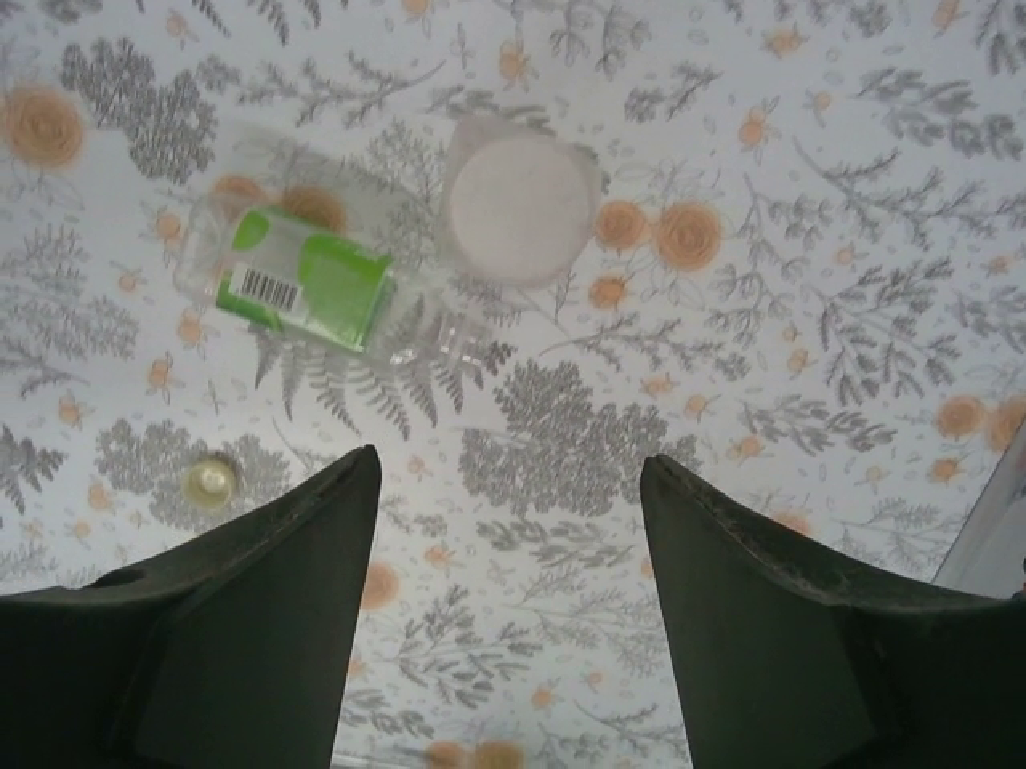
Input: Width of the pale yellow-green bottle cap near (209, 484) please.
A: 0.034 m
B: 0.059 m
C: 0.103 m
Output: A: 0.034 m
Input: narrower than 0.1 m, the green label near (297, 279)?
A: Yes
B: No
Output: A: Yes
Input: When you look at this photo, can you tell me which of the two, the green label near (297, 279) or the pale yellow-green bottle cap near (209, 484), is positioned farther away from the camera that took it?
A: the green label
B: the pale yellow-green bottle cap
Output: B: the pale yellow-green bottle cap
